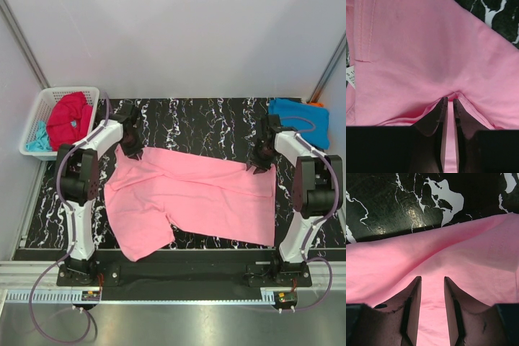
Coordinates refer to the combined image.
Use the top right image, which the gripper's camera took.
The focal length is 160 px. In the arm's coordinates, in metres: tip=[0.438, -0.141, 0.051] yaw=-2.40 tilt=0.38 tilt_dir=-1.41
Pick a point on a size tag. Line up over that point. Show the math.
Size tag: at (349, 74)
Going straight down, the gripper lands at: (445, 85)
Gap right in the image ≈ -0.094 m
Gap up in the image ≈ 0.020 m
Image right, in the arm's axes = (cos(yaw), sin(yaw)) = (cos(-2.40), sin(-2.40)) = (-0.737, -0.675)
Image up, in the arm's axes = (-sin(yaw), cos(yaw)) = (0.675, -0.737)
Move = gap right · image right + gap up · image up = -0.094 · (-0.737, -0.675) + 0.020 · (0.675, -0.737) = (0.083, 0.049) m
Target = tip + move = (0.438, -0.141) + (0.083, 0.049) = (0.521, -0.092) m
Distance to move = √(0.083² + 0.049²) = 0.096 m
Already lined up (within 0.02 m)? 0.096 ≥ 0.02, so no
